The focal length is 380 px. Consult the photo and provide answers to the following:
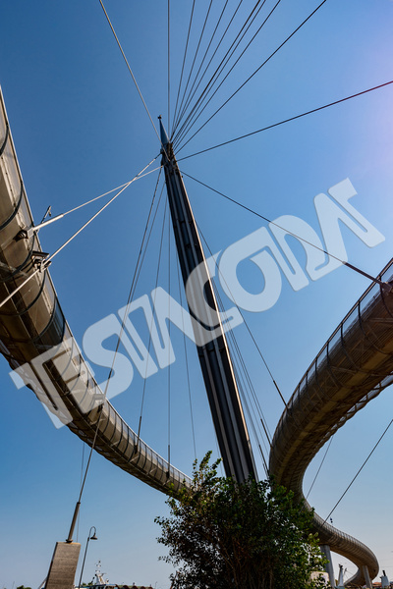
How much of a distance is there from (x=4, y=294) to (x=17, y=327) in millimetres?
1826

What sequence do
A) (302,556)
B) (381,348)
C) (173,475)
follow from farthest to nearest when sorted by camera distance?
(173,475) → (381,348) → (302,556)

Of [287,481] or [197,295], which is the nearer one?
[197,295]

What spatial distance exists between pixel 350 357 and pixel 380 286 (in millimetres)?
4023

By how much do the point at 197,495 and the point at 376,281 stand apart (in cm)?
948

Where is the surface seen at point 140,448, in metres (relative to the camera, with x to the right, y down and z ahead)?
(-3.92, 10.66, 26.48)

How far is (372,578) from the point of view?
6856 cm

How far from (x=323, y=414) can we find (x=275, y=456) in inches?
393

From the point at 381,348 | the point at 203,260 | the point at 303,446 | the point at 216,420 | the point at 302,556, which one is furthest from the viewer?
the point at 303,446

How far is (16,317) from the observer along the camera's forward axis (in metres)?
12.4

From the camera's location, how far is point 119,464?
2691 cm

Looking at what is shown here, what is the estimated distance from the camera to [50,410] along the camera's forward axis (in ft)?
63.9

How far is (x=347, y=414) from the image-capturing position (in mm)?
21547

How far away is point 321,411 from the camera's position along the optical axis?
20625 millimetres

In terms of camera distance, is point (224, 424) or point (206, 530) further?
point (224, 424)

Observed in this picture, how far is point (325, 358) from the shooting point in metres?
18.2

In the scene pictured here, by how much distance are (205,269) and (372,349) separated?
9467 millimetres

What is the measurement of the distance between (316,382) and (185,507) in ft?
32.3

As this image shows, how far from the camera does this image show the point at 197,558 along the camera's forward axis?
11547 mm

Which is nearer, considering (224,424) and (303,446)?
(224,424)

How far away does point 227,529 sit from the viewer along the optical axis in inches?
439

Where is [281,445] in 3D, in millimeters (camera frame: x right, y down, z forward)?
(5866, 10410, 26375)

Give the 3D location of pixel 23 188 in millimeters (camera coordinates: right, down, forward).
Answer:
(-4393, -2676, 9680)
